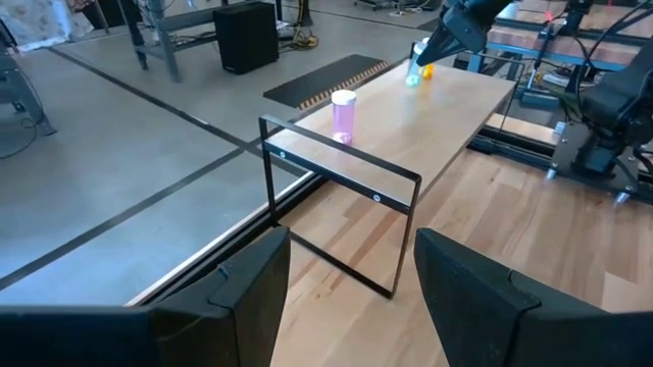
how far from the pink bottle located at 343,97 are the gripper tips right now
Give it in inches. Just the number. 10.9
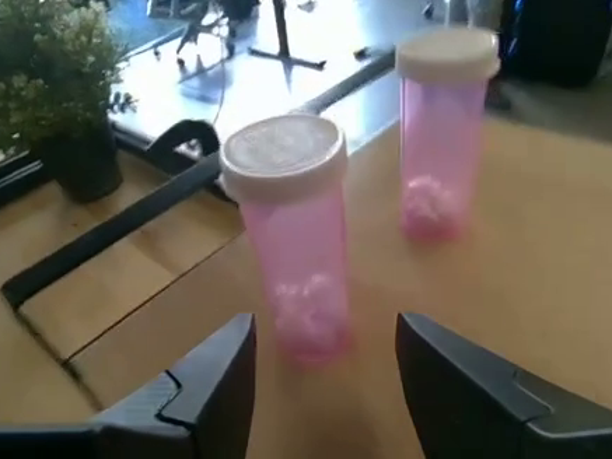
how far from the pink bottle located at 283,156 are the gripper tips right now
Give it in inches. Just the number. 1.7
